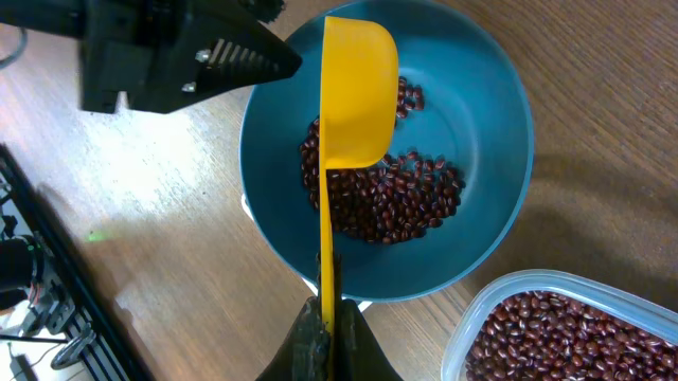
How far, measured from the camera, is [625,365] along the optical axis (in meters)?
0.209

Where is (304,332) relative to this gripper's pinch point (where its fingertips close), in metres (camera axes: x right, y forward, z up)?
(-0.006, -0.023, 0.005)

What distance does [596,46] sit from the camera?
0.232 m

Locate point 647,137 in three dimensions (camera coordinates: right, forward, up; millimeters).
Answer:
(205, 224, 35)

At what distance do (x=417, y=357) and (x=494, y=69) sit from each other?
0.230m

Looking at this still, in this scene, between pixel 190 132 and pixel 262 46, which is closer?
pixel 262 46

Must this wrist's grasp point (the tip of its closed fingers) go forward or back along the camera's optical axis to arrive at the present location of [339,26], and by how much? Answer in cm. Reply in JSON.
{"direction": "forward", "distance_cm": 3.7}

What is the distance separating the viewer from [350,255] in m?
0.238

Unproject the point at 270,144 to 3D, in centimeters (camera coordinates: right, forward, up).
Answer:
(-4.8, 25.1, 3.3)

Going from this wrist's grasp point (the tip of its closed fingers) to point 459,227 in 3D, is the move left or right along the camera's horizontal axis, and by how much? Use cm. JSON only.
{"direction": "right", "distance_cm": 7.8}

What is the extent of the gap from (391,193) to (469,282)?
3.87 inches

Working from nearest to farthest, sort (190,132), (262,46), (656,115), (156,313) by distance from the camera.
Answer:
(262,46)
(656,115)
(190,132)
(156,313)

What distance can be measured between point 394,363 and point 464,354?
108mm

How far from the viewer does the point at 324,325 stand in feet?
0.251

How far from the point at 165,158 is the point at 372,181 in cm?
25.7

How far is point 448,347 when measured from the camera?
21.1 cm

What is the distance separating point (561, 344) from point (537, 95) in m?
0.169

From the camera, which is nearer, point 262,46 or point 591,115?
point 262,46

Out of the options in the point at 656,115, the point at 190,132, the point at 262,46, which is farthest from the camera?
the point at 190,132

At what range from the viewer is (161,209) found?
0.390 m

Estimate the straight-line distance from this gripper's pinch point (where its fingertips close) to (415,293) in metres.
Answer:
0.097

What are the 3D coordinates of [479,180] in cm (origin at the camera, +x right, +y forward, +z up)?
(9.2, 21.9, 0.6)

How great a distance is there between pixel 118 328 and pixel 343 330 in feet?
1.540

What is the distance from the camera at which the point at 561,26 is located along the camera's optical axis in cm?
24.0

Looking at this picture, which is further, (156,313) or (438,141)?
(156,313)

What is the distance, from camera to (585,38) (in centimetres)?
23.5

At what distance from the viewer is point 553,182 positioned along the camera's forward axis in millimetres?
244
